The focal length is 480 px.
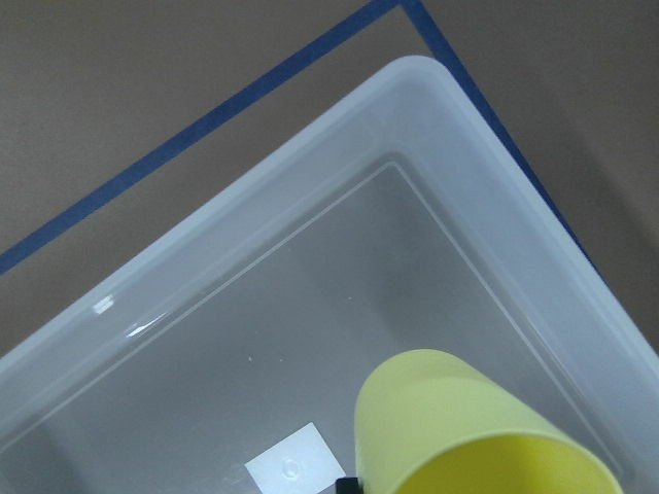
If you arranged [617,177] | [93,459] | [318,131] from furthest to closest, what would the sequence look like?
[93,459]
[617,177]
[318,131]

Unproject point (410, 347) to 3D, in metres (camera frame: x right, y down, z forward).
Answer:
(0.043, 0.053, 0.259)

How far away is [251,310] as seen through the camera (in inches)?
10.43

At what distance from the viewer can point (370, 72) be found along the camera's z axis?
10.16 inches

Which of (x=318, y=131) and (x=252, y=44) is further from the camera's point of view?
(x=252, y=44)

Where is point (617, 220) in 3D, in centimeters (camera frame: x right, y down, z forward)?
(15.0, -1.5, 25.0)

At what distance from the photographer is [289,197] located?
9.38 inches

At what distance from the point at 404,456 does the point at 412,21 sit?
0.218 meters

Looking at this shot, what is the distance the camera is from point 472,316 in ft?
0.837

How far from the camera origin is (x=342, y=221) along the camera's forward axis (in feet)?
0.854

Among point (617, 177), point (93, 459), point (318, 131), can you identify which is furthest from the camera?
point (93, 459)

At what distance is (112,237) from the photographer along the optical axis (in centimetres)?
26.9

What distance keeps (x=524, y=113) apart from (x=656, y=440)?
0.176 metres

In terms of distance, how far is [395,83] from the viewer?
169mm

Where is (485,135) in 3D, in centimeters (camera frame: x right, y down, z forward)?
(5.5, -4.0, 16.9)

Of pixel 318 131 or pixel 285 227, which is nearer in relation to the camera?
pixel 318 131

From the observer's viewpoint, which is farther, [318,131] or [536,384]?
[536,384]

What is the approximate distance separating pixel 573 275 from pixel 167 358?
209 millimetres

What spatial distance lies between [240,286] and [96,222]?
0.294 feet

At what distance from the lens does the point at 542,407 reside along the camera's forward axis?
0.253 m

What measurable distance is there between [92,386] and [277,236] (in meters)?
0.136

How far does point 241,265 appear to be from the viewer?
0.866 ft

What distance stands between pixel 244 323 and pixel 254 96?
4.93 inches
